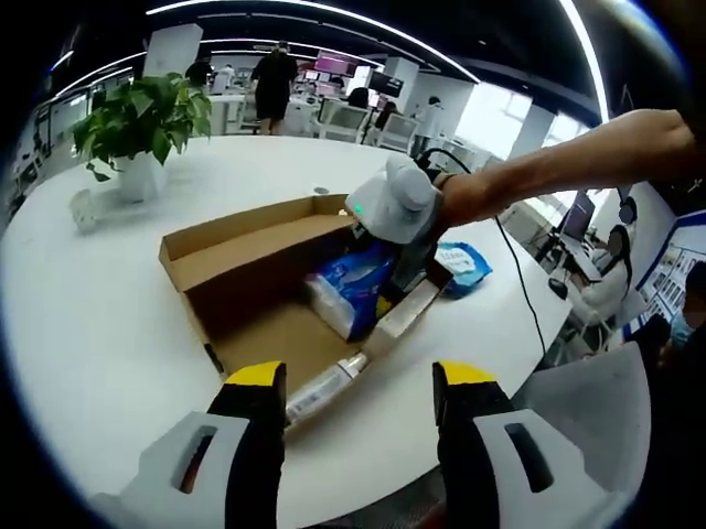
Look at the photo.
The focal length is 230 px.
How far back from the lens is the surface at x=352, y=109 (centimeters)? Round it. 216 centimeters
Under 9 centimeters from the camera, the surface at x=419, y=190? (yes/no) no
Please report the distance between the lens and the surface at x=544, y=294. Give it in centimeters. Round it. 53 centimeters
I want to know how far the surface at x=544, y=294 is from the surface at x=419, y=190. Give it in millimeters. 628 millimeters
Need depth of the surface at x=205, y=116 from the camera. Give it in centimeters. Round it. 38 centimeters
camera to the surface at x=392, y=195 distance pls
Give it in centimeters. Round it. 19 centimeters
